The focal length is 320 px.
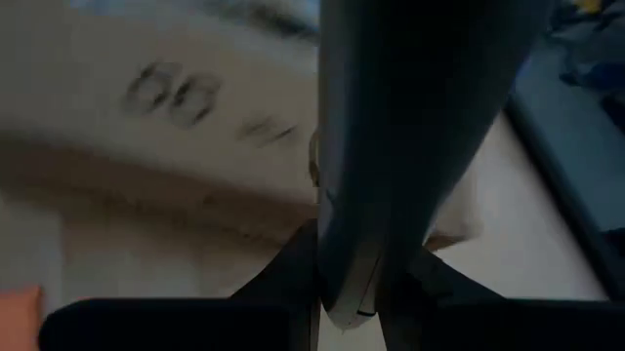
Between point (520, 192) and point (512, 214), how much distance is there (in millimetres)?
33

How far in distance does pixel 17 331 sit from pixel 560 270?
464mm

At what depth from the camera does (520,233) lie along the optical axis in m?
0.338

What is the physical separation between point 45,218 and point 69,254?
3.3 cm

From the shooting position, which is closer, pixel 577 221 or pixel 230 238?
pixel 230 238

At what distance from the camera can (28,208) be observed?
0.228 metres

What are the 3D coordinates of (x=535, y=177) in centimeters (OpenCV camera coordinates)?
(26.4, 0.1, 37.7)

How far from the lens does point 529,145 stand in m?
0.395

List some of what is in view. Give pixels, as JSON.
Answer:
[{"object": "thin flat dark strip", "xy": [410, 128]}]

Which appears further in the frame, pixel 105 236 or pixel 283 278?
pixel 105 236

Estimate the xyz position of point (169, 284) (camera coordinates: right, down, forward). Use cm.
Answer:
(-10.7, 7.9, 23.3)

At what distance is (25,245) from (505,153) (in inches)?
18.34

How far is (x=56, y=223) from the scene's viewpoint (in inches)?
9.02

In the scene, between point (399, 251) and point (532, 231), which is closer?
point (399, 251)

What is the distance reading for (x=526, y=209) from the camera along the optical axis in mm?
354

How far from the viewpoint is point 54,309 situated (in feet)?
0.686

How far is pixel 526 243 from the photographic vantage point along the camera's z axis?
0.335 meters

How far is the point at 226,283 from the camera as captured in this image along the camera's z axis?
0.242 meters
